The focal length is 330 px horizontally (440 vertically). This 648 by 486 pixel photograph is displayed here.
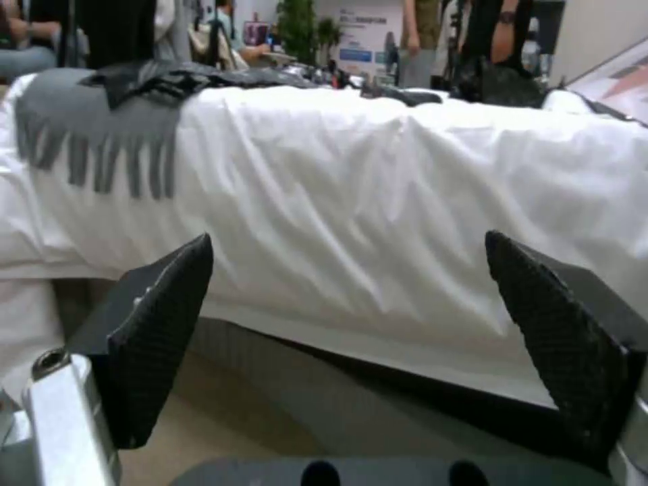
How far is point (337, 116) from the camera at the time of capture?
47.4 centimetres

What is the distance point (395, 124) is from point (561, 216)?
0.214 metres

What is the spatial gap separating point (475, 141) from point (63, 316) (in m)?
0.951

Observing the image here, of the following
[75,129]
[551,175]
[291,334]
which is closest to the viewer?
[551,175]

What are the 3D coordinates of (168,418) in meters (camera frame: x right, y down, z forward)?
(-0.345, 0.288, 0.709)

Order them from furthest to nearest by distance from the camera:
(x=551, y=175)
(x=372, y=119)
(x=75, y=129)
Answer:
(x=75, y=129) > (x=372, y=119) > (x=551, y=175)

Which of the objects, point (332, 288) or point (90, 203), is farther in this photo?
point (90, 203)

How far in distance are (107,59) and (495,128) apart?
4.356 ft

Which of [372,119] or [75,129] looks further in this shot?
[75,129]

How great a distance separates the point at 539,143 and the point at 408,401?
0.328m

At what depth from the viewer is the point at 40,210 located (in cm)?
69.0

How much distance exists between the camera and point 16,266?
26.75 inches

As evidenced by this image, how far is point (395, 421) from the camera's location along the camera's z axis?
528mm

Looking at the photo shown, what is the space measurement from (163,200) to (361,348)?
15.48 inches

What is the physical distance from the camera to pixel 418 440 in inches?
20.35

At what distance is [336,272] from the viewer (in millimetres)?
474

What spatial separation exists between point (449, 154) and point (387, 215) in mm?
97

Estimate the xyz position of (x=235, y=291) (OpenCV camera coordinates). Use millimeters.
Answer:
(-152, 62, 548)

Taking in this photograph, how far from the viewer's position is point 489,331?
0.409m

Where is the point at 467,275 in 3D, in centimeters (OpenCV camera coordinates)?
(17.8, 3.1, 41.2)

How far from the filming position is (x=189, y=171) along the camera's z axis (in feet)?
1.798

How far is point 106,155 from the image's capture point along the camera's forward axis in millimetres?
614

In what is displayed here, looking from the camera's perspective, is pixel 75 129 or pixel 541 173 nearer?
pixel 541 173
